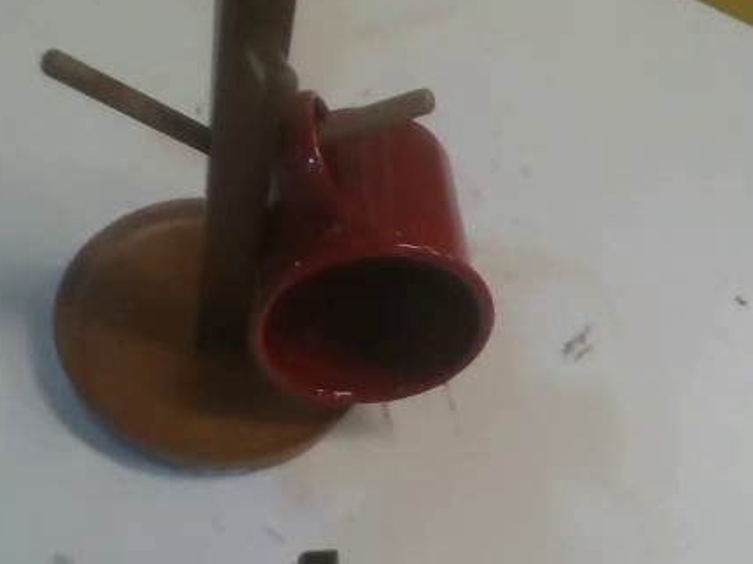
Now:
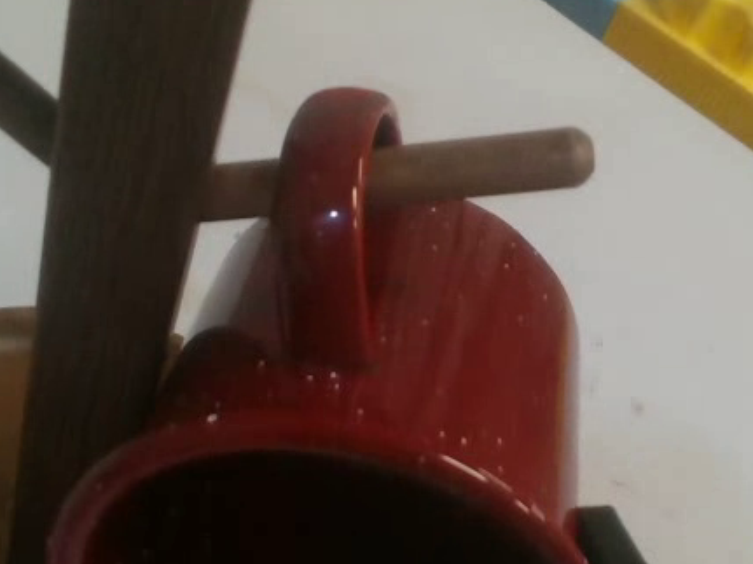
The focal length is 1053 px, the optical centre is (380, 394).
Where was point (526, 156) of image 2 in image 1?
[403, 107]
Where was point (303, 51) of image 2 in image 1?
out of view
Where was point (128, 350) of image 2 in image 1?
[246, 227]
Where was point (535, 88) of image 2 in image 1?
out of view
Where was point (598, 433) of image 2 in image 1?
[511, 200]
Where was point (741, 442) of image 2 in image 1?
[607, 184]
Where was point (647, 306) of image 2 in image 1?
[537, 103]
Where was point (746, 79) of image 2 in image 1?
out of view
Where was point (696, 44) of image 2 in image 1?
out of view
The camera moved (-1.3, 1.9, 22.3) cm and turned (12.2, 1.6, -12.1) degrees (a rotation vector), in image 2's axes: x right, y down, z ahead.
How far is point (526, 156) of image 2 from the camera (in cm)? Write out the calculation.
Match in image 1: (403, 107)
Lens distortion: small
With the camera's turn undone = (403, 107) rotated by (-12.2, -1.6, 12.1) degrees = (408, 344)
Disparity in y = 344 - 156 = 188 px
Pixels from centre = 344 - 394 = -50 px
Depth = (focal length · move down - pixels from centre · move ahead) / disparity = (1053 · 1.9 - (-50) · 22.3) / 188 = (2000.7 - (-1115)) / 188 = 3115.7 / 188 = 16.6 cm
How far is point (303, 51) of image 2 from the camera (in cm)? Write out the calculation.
Match in image 1: out of view, so can't triangulate
Estimated depth ≈ 45.7 cm
